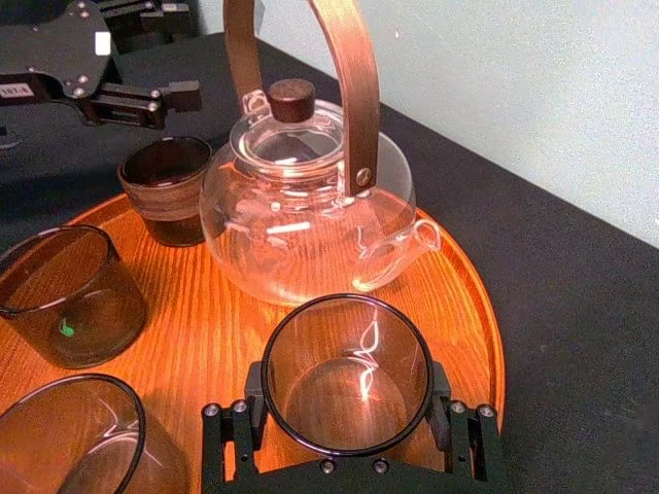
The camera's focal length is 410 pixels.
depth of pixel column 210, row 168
Roughly 10.5 inches
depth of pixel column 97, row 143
Roughly 17.8 inches
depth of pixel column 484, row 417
Roughly 5.9 inches
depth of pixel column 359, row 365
Roughly 8.1 inches
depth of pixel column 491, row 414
Roughly 5.9 inches
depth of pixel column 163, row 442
Roughly 6.8 inches
